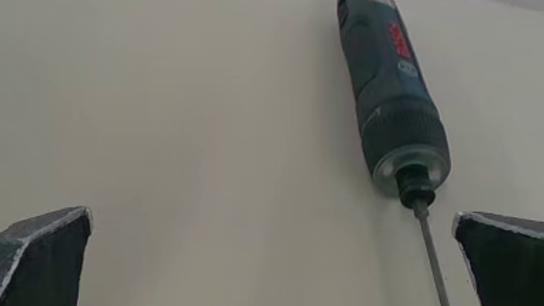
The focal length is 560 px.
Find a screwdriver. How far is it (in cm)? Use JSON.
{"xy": [390, 87], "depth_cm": 27.6}
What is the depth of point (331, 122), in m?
0.303
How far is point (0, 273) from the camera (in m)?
0.070
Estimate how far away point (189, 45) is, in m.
0.334
